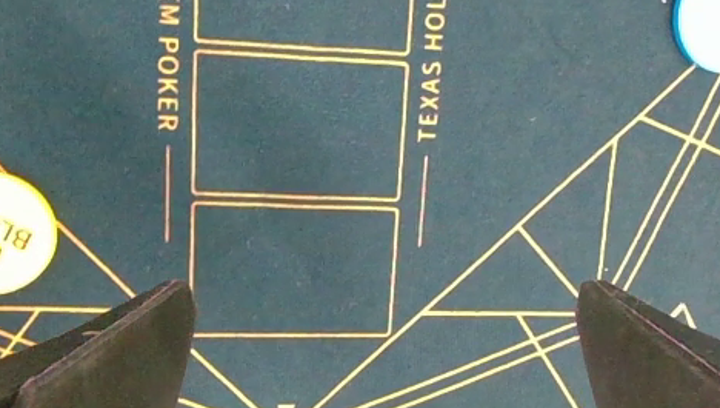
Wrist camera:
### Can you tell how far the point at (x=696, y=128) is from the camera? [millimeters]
299mm

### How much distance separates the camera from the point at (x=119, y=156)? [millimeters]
279mm

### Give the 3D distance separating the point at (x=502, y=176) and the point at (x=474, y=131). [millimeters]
24mm

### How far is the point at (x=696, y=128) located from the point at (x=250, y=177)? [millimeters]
205mm

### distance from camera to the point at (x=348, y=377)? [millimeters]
306mm

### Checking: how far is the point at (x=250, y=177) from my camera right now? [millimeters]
285mm

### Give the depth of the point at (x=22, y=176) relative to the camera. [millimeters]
277mm

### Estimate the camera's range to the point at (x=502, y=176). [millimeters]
295mm

